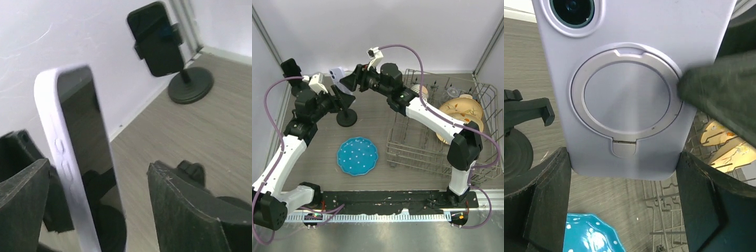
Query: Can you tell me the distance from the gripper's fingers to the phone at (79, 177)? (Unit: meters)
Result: about 0.019 meters
